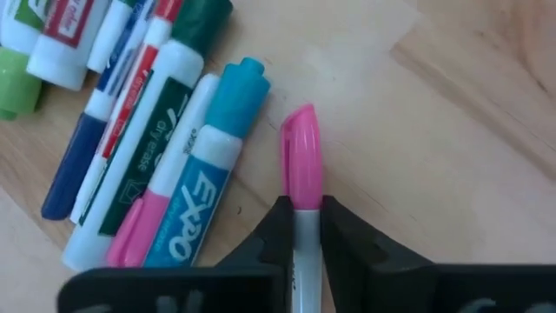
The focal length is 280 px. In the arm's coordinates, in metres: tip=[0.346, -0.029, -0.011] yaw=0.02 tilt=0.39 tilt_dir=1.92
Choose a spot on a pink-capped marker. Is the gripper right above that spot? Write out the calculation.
Pink-capped marker: pixel (301, 149)
Where the gripper would land: (306, 204)
Gap right in the picture ≈ -0.002 m
Gap up in the picture ≈ 0.022 m
Picture right, in the arm's axes = (cos(yaw), sin(yaw)) = (cos(0.02), sin(0.02)) = (1.000, 0.020)
Picture up, in the arm's axes = (-sin(yaw), cos(yaw)) = (-0.020, 1.000)
Move = gap right * picture right + gap up * picture up = -0.002 * (1.000, 0.020) + 0.022 * (-0.020, 1.000) = (-0.002, 0.022) m
Goal = tip + move = (0.346, -0.029) + (-0.002, 0.022) = (0.344, -0.007) m
Distance to move = sqrt((-0.002)^2 + 0.022^2) = 0.022 m
Lined up (within 0.02 m)? 0.022 >= 0.02, so no
